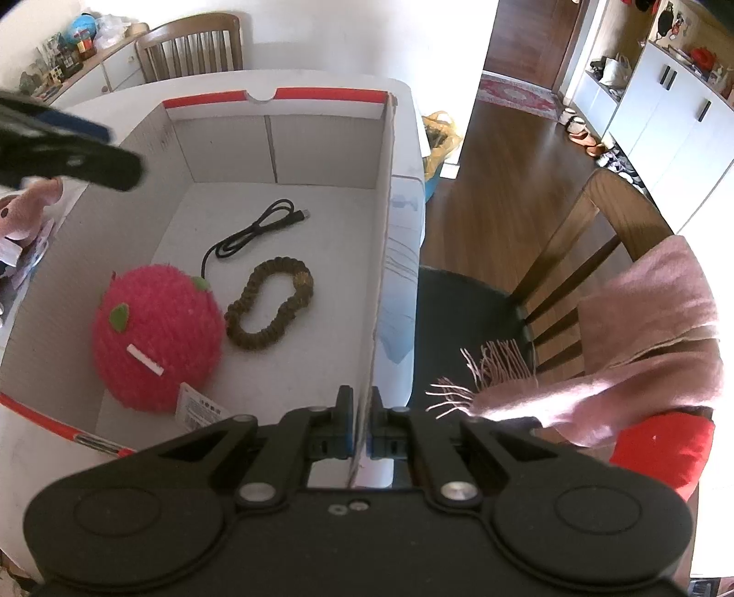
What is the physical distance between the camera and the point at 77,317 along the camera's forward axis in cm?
18.3

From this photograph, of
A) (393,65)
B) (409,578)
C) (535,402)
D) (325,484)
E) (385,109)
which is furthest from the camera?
(393,65)

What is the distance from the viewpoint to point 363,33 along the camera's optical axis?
0.904 metres

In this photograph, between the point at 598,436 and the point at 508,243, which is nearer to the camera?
the point at 598,436

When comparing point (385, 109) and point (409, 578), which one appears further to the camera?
point (385, 109)

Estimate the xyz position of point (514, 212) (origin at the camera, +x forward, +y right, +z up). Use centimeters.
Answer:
(139.2, 68.9, 46.4)

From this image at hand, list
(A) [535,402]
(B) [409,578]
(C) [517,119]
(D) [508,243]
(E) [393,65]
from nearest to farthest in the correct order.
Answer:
1. (B) [409,578]
2. (A) [535,402]
3. (E) [393,65]
4. (D) [508,243]
5. (C) [517,119]

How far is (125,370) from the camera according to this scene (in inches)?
6.52

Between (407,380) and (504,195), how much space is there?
1484 mm

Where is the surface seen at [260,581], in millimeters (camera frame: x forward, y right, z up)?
(37, -15, -39)

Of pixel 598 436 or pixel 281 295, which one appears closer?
pixel 281 295

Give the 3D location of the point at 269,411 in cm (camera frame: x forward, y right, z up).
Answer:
(22.2, -6.2, -6.5)

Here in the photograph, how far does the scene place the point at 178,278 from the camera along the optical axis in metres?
0.197

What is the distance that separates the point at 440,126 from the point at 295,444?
4.502 feet

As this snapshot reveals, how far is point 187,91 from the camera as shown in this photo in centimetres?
45.3

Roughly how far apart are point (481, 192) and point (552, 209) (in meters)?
0.376

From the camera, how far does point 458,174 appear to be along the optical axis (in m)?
1.494

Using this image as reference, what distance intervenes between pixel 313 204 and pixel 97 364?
9.16 inches

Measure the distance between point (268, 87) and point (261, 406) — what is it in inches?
19.02

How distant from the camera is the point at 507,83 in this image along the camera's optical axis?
2.111 meters

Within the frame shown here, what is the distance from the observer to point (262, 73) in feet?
1.553

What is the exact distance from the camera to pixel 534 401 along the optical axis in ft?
1.420

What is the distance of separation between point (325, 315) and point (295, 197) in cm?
13.4
